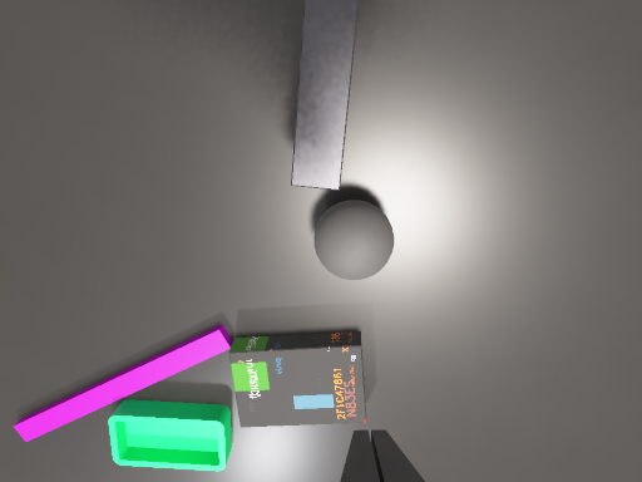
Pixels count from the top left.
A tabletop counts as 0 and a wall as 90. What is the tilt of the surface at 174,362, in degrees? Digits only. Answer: 0
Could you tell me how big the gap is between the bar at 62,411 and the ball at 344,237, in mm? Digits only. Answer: 108
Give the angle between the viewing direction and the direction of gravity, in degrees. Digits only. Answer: 17
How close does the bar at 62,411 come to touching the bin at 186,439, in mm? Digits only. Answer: 7
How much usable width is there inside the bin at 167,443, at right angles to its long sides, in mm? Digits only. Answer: 40
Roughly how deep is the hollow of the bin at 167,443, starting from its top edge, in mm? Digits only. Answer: 16
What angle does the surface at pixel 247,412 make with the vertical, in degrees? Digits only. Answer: 90
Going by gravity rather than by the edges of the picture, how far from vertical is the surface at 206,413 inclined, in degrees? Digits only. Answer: 1
